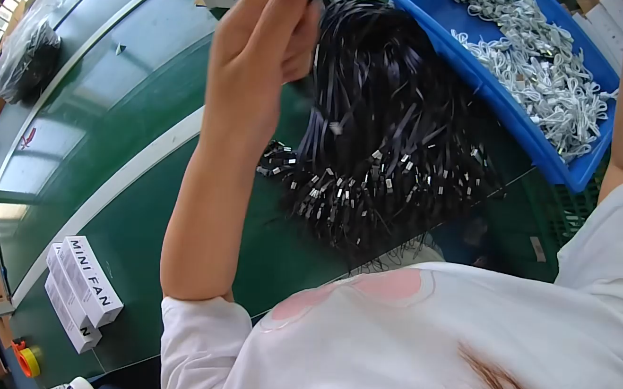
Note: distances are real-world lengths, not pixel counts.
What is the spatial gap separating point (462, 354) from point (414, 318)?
0.05m

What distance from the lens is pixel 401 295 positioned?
0.696 feet

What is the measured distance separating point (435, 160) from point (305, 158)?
176 mm

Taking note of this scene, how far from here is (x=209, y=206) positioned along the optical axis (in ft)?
0.69

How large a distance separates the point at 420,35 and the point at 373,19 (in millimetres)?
89

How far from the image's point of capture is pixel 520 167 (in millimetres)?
363

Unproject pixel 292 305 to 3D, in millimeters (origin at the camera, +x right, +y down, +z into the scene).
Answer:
(-20, 101, 255)

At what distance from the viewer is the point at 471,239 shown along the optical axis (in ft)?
3.34

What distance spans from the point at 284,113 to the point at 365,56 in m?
0.15

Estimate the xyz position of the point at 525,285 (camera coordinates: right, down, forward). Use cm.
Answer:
(17.1, 7.5, 18.1)

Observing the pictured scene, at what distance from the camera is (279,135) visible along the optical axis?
418mm

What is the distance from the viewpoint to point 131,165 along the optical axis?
0.47m

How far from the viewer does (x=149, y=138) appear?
47.3cm

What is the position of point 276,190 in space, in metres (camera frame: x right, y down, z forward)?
(-0.051, -0.005, 0.417)

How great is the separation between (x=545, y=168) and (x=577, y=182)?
0.06m

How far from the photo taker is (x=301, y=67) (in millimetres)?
187

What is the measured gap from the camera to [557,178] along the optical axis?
1.012ft
